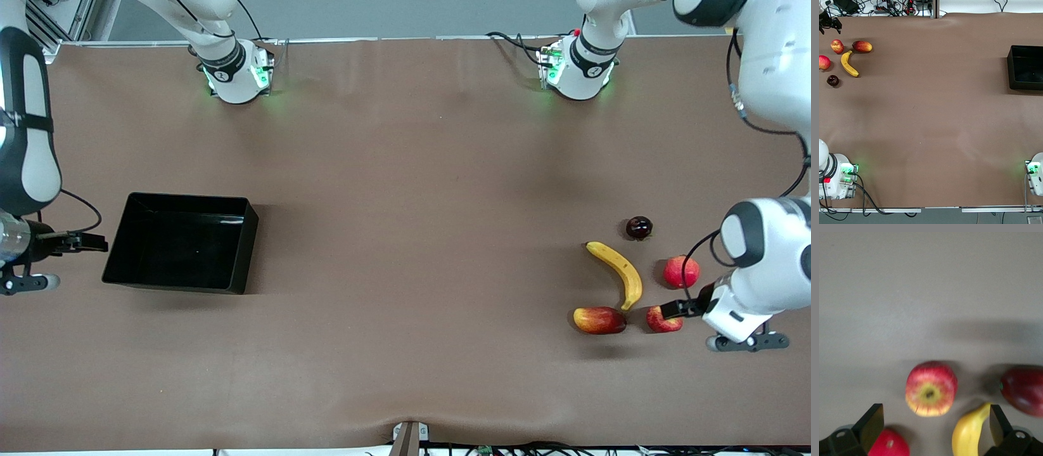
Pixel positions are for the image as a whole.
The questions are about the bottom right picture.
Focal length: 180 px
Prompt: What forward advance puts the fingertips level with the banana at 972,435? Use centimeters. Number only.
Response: 8.4

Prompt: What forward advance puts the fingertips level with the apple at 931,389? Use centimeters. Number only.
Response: 5.6

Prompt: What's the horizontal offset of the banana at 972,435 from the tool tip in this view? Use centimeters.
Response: right by 4.5

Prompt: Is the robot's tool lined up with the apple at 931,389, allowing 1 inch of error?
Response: yep

